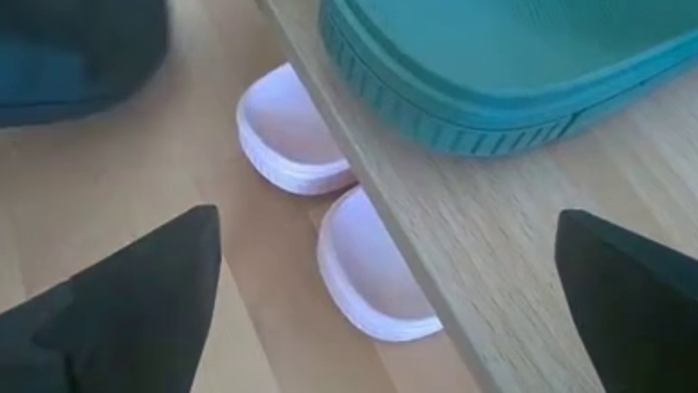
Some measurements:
Input: Is the spot at pixel 49,103 less than 20 inches away from where the picture was taken?
1. Yes
2. No
Output: 1. Yes
Input: please estimate depth for the spot at pixel 569,368
1. 1.5 inches
2. 0.8 inches
3. 2.8 inches
4. 5.2 inches
Output: 4. 5.2 inches
Input: How far back from the lens is the spot at pixel 202,247?
1. 1.2 inches
2. 2.6 inches
3. 3.8 inches
4. 1.8 inches
Output: 3. 3.8 inches
Input: So how far is the spot at pixel 202,247 from the spot at pixel 132,228?
1. 82.2 inches
2. 39.1 inches
3. 8.8 inches
4. 18.6 inches
Output: 3. 8.8 inches
Input: please estimate depth for the spot at pixel 489,2
1. 6.0 inches
2. 9.1 inches
Output: 1. 6.0 inches
Input: How far is the spot at pixel 49,103 located from the spot at pixel 181,323?
1. 44.3 inches
2. 20.3 inches
3. 9.3 inches
Output: 3. 9.3 inches
Input: Could you estimate how far the spot at pixel 132,228 is from the camera?
1. 6.3 inches
2. 22.2 inches
3. 41.5 inches
4. 11.9 inches
Output: 4. 11.9 inches
